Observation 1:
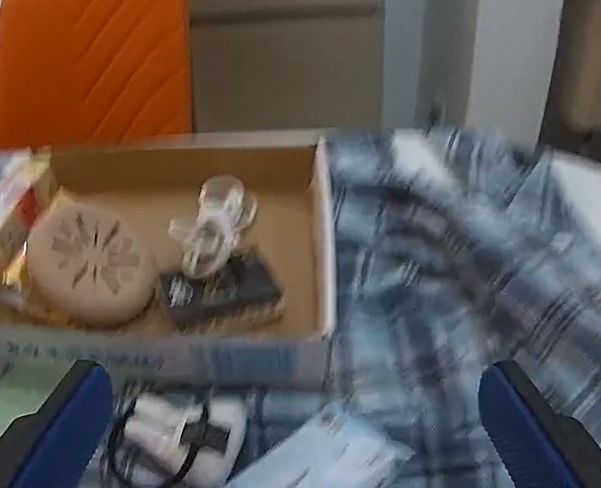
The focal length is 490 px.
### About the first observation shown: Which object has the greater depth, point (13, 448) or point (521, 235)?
point (521, 235)

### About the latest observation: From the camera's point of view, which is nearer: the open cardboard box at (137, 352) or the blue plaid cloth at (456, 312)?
the open cardboard box

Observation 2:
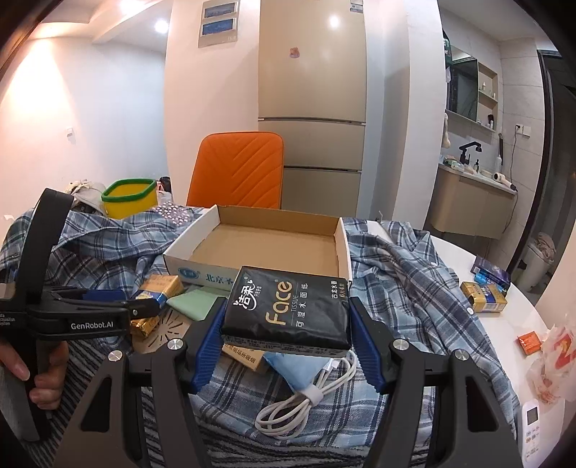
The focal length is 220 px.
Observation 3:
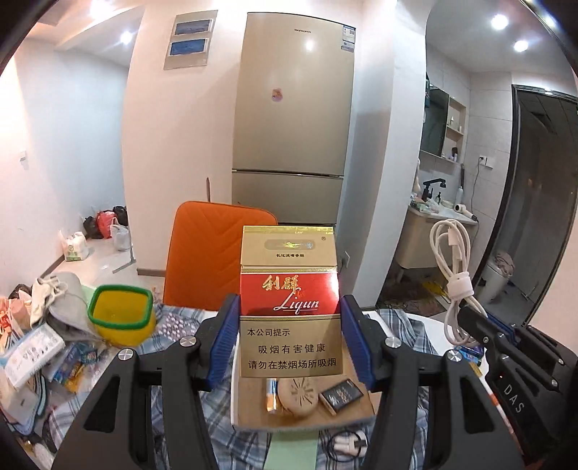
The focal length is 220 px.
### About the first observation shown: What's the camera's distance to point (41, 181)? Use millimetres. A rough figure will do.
293 mm

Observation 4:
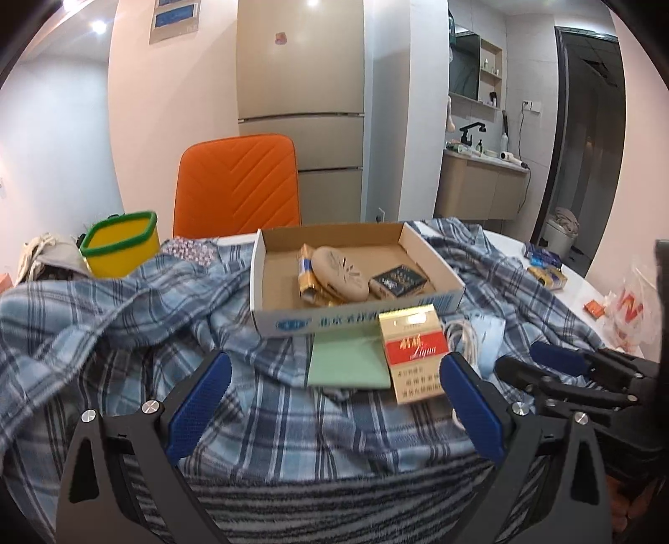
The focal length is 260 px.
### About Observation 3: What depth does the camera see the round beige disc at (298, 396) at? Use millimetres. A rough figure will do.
276 mm

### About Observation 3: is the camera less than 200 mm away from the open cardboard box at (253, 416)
no

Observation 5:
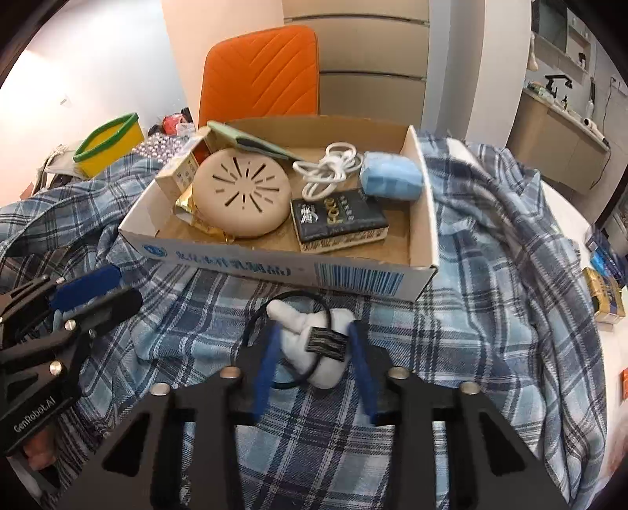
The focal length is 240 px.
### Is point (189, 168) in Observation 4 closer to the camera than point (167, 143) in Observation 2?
yes

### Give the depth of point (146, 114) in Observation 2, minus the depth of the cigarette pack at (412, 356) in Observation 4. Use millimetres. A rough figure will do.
2088 mm

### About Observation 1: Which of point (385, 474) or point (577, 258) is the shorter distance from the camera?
point (385, 474)

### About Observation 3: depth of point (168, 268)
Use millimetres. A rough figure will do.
666 mm

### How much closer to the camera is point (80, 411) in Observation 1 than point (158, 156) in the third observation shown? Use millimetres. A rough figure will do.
1168 mm

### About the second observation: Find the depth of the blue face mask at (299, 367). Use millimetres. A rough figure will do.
156 mm

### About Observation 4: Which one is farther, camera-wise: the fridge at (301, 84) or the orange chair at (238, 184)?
the fridge

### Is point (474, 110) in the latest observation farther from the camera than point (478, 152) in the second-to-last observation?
no

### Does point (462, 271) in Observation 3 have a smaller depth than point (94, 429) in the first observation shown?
no

